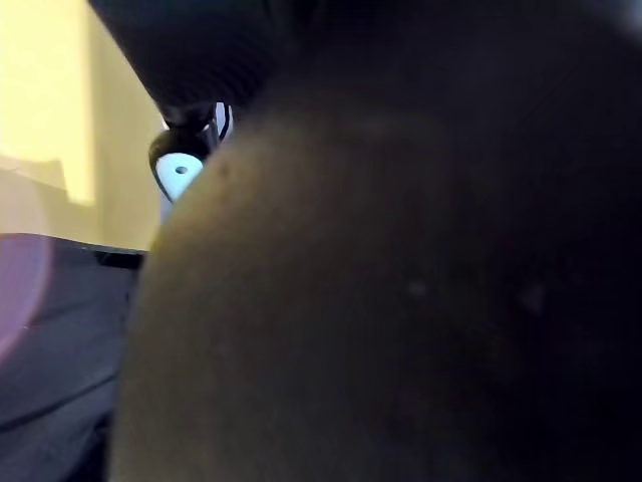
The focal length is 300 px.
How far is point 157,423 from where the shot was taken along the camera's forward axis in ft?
0.21

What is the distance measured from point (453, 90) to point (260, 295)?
50 millimetres

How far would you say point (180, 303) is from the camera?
2.71 inches

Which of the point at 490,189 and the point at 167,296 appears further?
the point at 167,296

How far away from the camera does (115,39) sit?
68 mm

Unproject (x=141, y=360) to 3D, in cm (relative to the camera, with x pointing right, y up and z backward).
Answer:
(-4.3, -2.5, -7.1)

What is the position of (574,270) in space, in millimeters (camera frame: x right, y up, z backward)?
(33, -2, -41)

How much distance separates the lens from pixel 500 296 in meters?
0.05

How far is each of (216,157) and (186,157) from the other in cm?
4.3

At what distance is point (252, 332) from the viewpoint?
60 millimetres

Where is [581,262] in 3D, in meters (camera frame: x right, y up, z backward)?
(0.034, -0.001, -0.041)

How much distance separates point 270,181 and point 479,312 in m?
0.04

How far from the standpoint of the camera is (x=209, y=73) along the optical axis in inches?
2.89

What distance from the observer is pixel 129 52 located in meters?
0.07

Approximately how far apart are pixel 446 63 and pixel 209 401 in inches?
2.97

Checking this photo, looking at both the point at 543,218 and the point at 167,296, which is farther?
the point at 167,296

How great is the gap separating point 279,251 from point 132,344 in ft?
0.15

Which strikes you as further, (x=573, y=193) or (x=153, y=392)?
(x=153, y=392)

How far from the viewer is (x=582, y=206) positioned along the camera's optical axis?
0.140ft

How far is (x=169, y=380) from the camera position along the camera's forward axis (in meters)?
0.07
